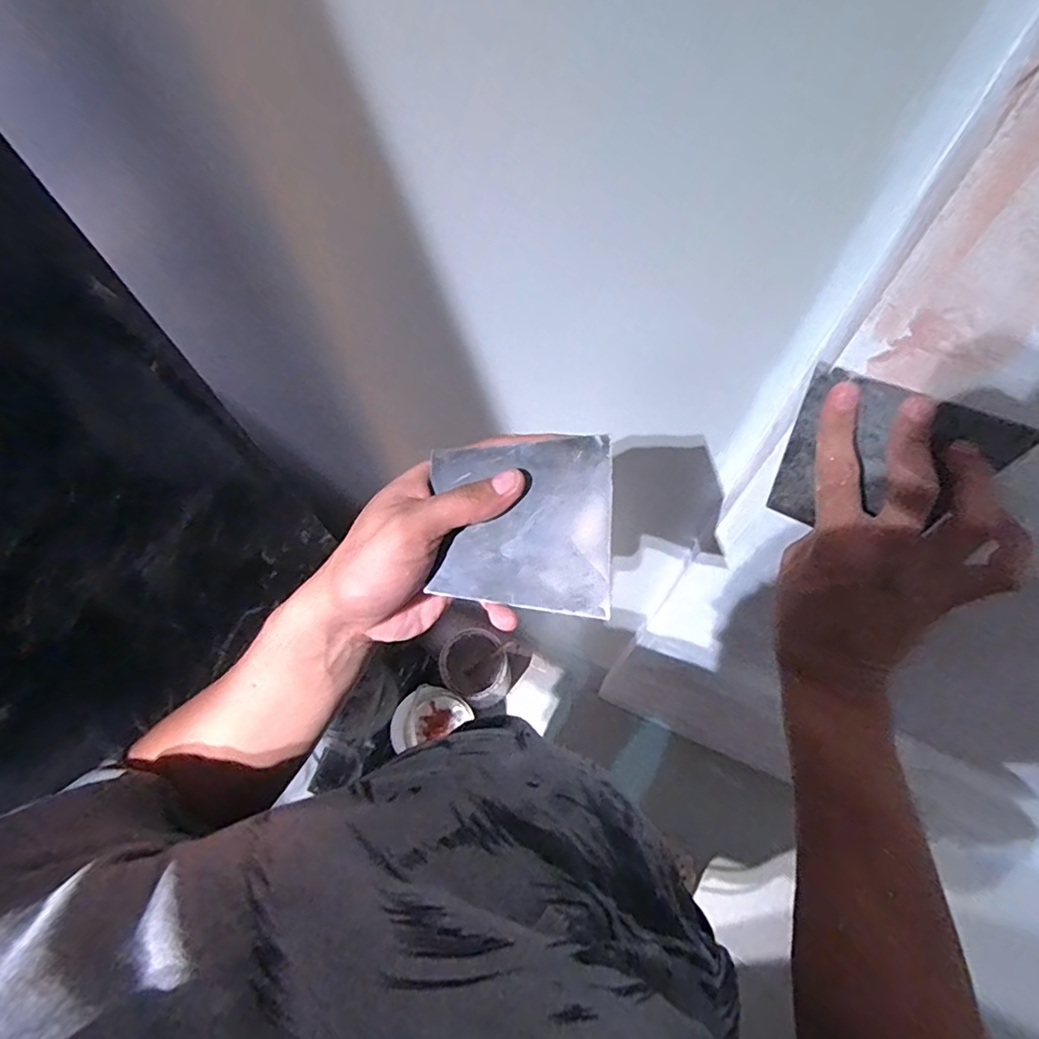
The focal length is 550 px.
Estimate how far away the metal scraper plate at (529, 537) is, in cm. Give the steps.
Endpoints: (429, 485), (612, 485)
Actual size ≈ 9.9 cm
Apparent size = 612 - 429 = 183 px
Depth = focal length * actual size / apparent size = 550 * 9.9 / 183 = 29.8 cm
